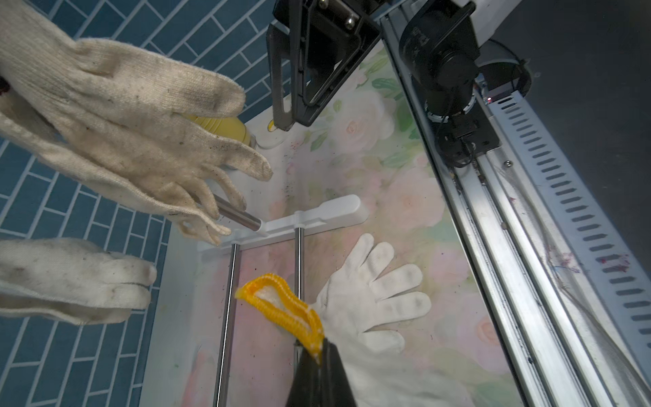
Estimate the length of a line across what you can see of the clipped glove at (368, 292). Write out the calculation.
Actual size ≈ 12.1 cm
Opposite edges: (336, 271), (408, 319)
Size in the image = √((408 − 336)² + (319 − 271)²) = 87 px
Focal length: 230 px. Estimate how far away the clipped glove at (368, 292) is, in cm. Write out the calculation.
Depth = focal length × actual size / size in the image = 230 × 12.1 / 87 = 32.0 cm
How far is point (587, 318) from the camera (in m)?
0.233
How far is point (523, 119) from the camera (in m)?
0.320
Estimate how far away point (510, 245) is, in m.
0.286
